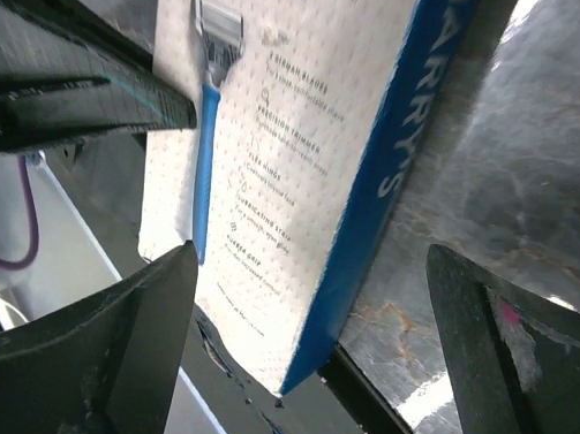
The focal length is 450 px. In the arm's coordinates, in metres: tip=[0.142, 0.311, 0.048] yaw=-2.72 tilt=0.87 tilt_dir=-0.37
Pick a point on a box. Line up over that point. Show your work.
Box: at (348, 10)
Spot straight below the gripper: (328, 248)
Offset right in the picture: about 0.010 m
Offset up in the picture: about 0.076 m
Picture right, in the arm's axes = (cos(yaw), sin(yaw)) = (cos(-2.72), sin(-2.72)) = (-0.912, -0.409)
Picture up, in the arm's axes = (-sin(yaw), cos(yaw)) = (0.409, -0.912)
Move = offset right * picture right + offset up * picture up = 0.010 * (-0.912, -0.409) + 0.076 * (0.409, -0.912) = (0.022, -0.073) m
Target = tip + move = (0.142, 0.311) + (0.022, -0.073) = (0.164, 0.238) m
Distance to move = sqrt(0.022^2 + (-0.073)^2) = 0.076 m
Already lined up (within 0.02 m)? 0.076 >= 0.02, so no
